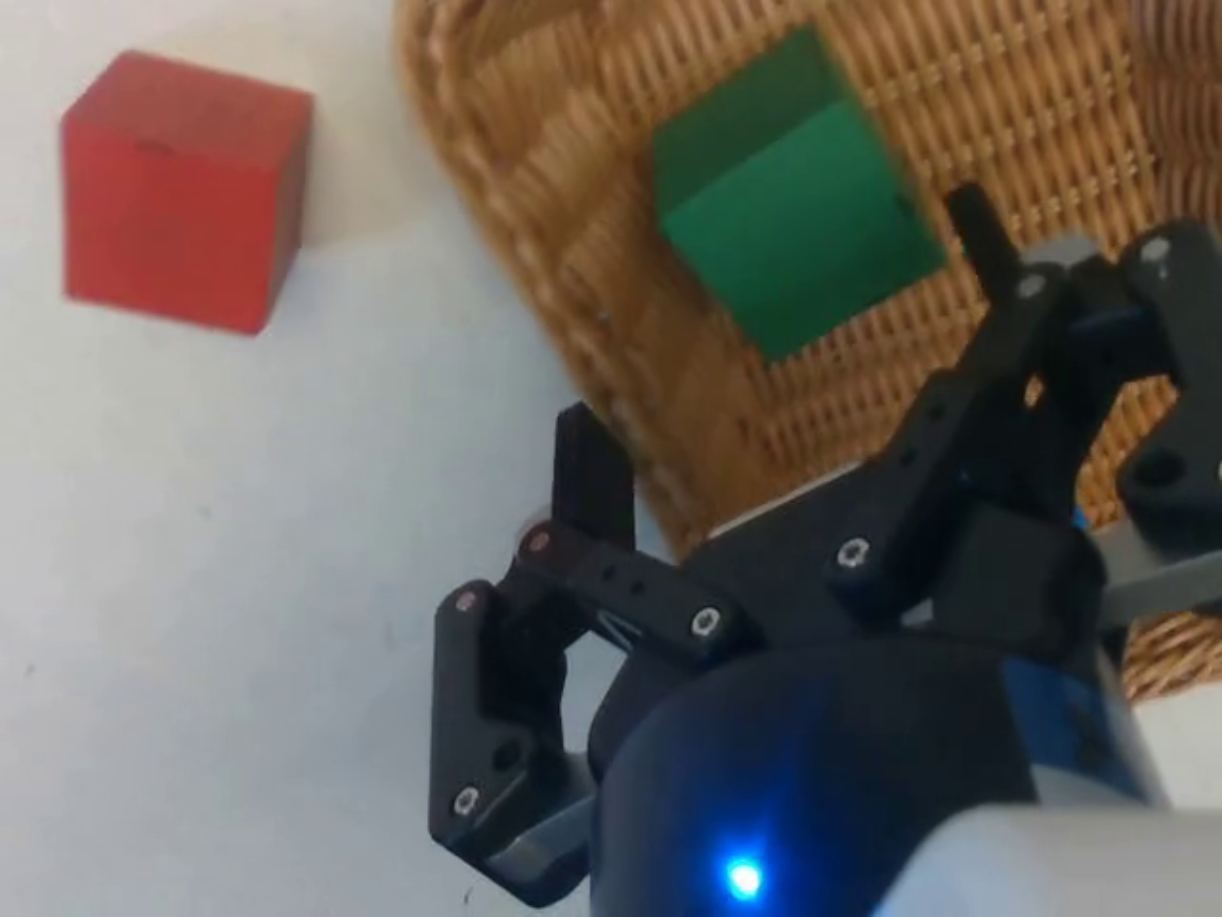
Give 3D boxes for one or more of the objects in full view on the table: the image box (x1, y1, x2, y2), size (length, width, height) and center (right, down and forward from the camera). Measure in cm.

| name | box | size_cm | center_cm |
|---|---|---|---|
| red block | [61, 52, 313, 334] | [5.0, 4.8, 4.9] | [-10.5, -7.0, 30.2] |

